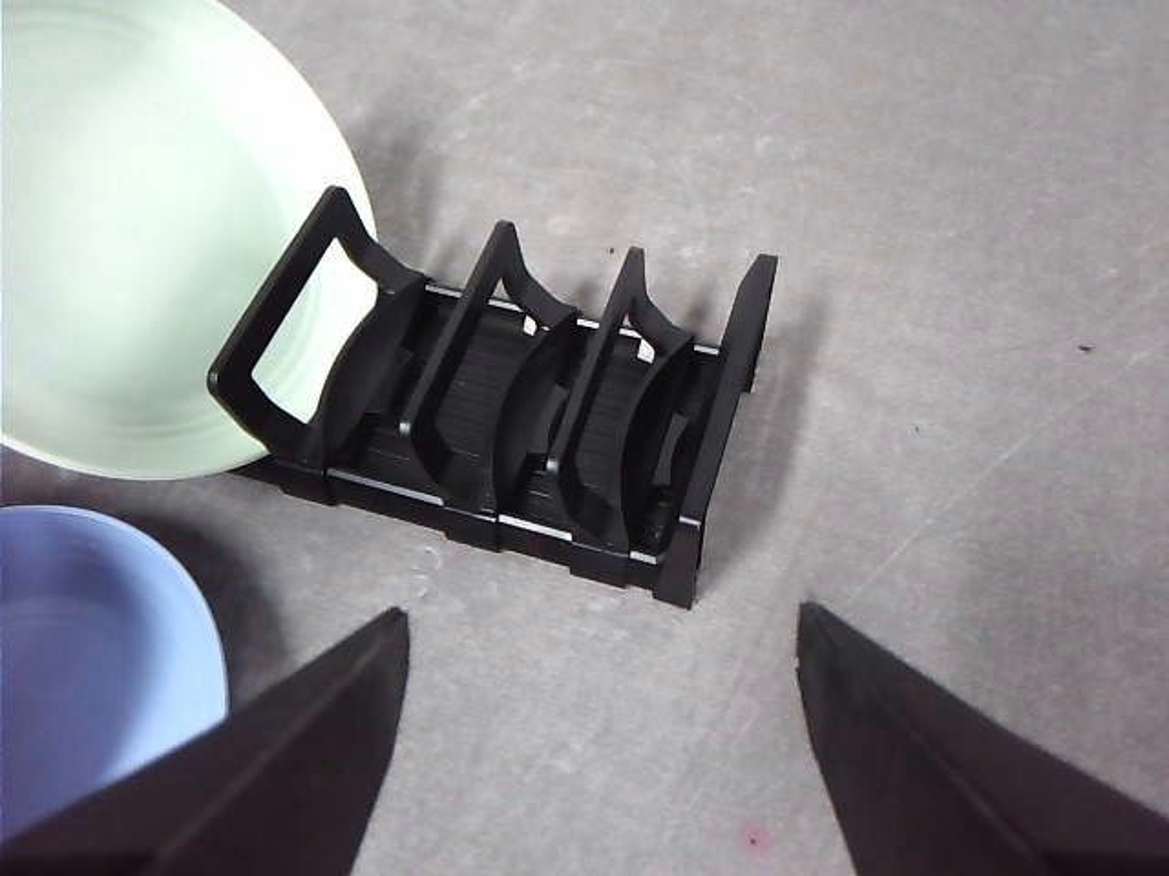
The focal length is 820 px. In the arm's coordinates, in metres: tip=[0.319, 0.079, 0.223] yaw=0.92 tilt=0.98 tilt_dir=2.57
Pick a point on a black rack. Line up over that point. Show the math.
Black rack: pixel (532, 429)
Going straight down, the gripper lands at: (660, 846)
Error right in the image: about -0.049 m
Error up in the image: about 0.159 m
Image right, in the arm's axes = (cos(yaw), sin(yaw)) = (cos(0.92), sin(0.92)) = (0.606, 0.796)
Image up, in the arm's axes = (-sin(yaw), cos(yaw)) = (-0.796, 0.606)
Move = error right * image right + error up * image up = -0.049 * (0.606, 0.796) + 0.159 * (-0.796, 0.606) = (-0.156, 0.057) m
Target = tip + move = (0.319, 0.079) + (-0.156, 0.057) = (0.163, 0.136) m
Length of the move = sqrt((-0.156)^2 + 0.057^2) = 0.166 m
Already lined up (within 0.02 m)? 0.166 >= 0.02, so no
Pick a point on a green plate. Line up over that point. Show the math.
Green plate: pixel (128, 239)
Going straight down, the gripper lands at: (660, 846)
Error right in the image: about -0.203 m
Error up in the image: about 0.207 m
Image right, in the arm's axes = (cos(yaw), sin(yaw)) = (cos(0.92), sin(0.92)) = (0.606, 0.796)
Image up, in the arm's axes = (-sin(yaw), cos(yaw)) = (-0.796, 0.606)
Move = error right * image right + error up * image up = -0.203 * (0.606, 0.796) + 0.207 * (-0.796, 0.606) = (-0.288, -0.036) m
Target = tip + move = (0.319, 0.079) + (-0.288, -0.036) = (0.031, 0.043) m
Length of the move = sqrt((-0.288)^2 + (-0.036)^2) = 0.290 m
Already lined up (within 0.02 m)? 0.290 >= 0.02, so no
